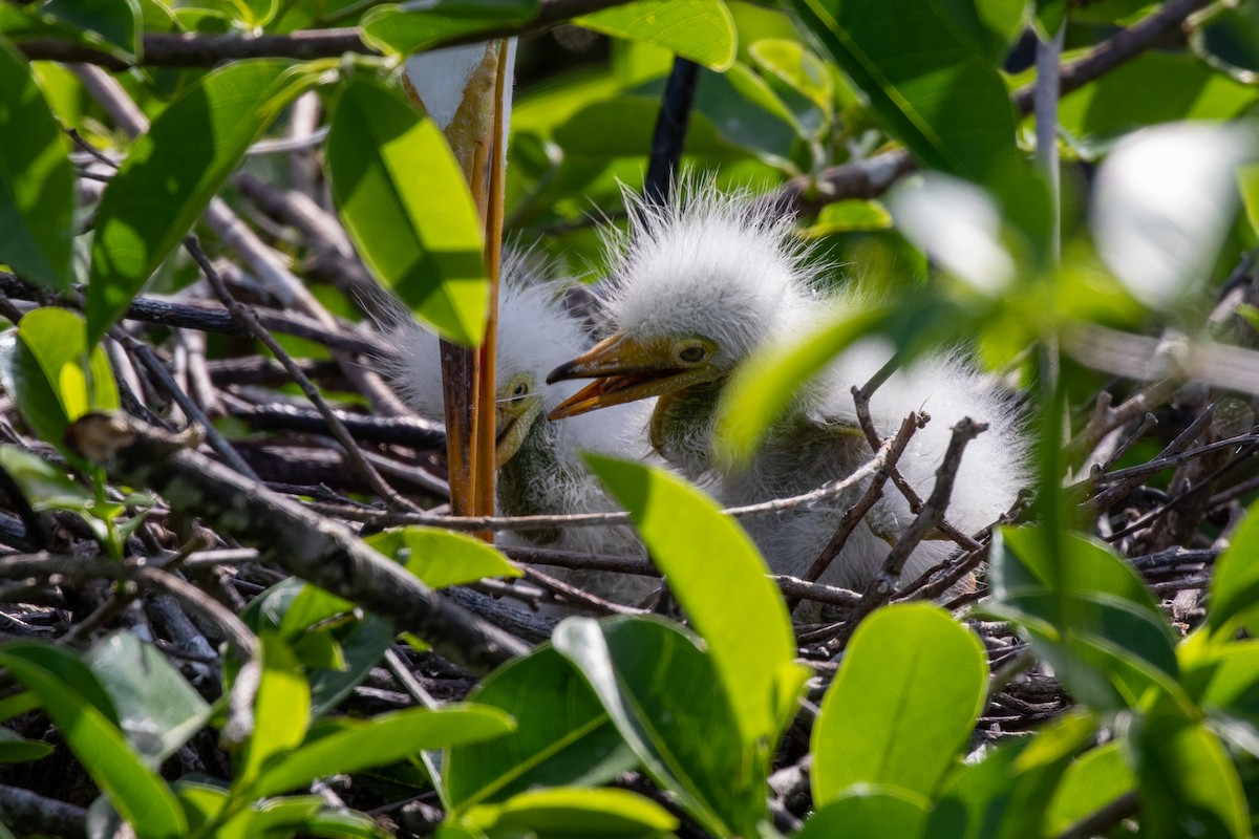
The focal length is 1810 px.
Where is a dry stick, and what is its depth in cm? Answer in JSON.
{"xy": [290, 535], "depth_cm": 47.4}
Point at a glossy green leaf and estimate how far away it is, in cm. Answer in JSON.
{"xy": [711, 605], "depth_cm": 45.7}
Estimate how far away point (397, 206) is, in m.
0.48
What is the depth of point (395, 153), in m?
0.48
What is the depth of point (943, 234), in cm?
39.7
